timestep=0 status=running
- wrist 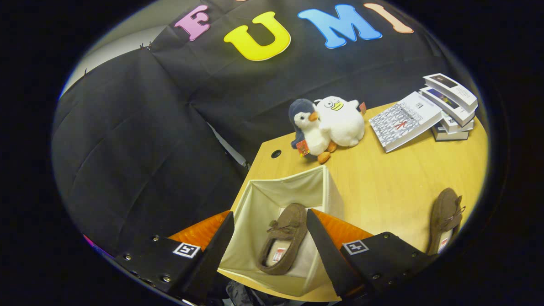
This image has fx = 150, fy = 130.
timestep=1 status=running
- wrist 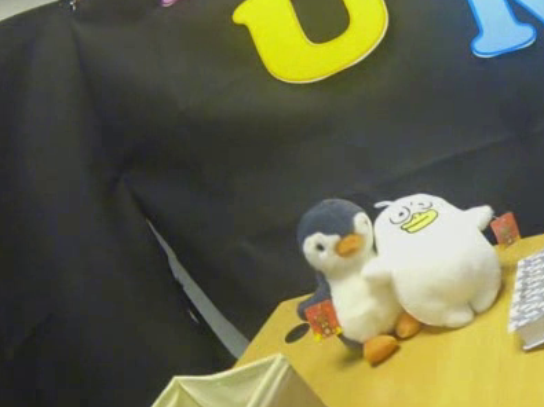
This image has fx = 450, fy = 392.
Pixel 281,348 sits 80.7 cm from the camera.
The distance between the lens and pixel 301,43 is 90.0 cm.
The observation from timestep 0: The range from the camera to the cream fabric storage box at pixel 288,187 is 32.2 cm.
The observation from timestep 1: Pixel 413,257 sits 54.2 cm from the camera.
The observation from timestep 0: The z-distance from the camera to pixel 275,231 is 33.1 cm.
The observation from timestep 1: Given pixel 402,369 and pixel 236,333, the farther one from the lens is pixel 236,333.
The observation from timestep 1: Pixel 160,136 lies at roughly 114.8 cm from the camera.
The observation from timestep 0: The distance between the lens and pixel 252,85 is 74.5 cm.
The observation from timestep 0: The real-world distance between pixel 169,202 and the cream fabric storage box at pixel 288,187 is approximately 74.0 cm.
